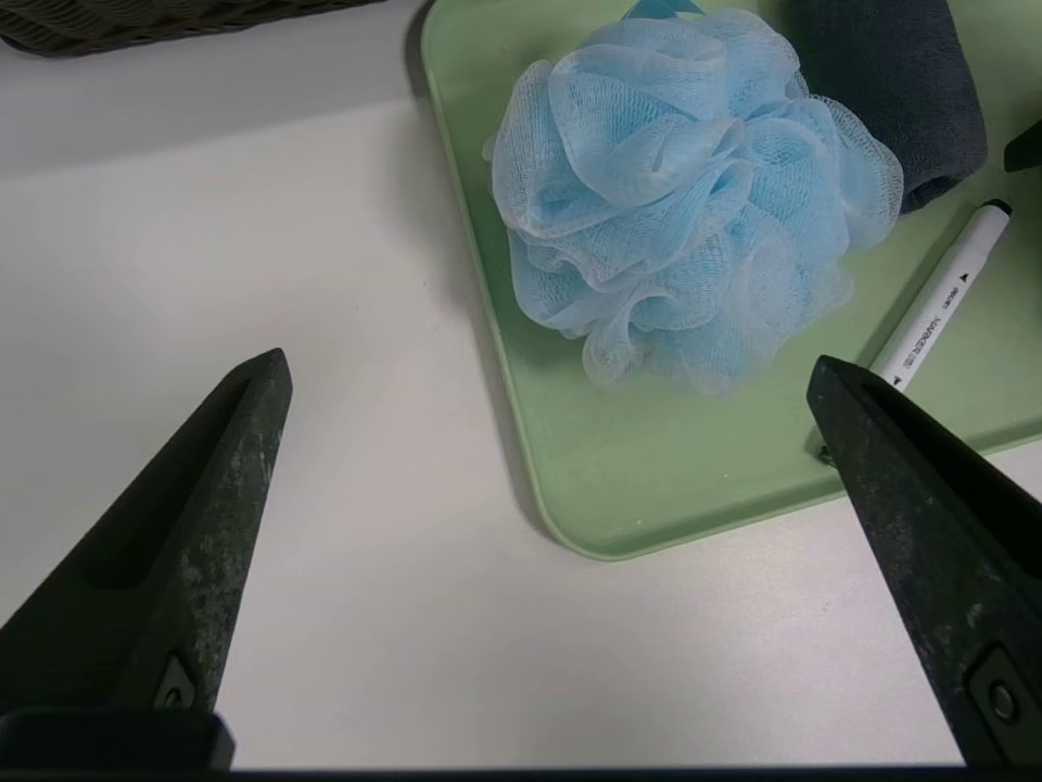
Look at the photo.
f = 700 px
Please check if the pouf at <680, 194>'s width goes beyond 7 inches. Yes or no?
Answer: no
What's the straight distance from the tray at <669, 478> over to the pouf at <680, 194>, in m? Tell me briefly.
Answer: Taking depth into account, the tray at <669, 478> and the pouf at <680, 194> are 0.144 meters apart.
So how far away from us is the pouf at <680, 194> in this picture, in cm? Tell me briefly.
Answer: The estimated depth of the pouf at <680, 194> from the camera is 21.3 centimeters.
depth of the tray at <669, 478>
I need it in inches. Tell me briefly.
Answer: The distance from the camera to the tray at <669, 478> is 12.4 inches.
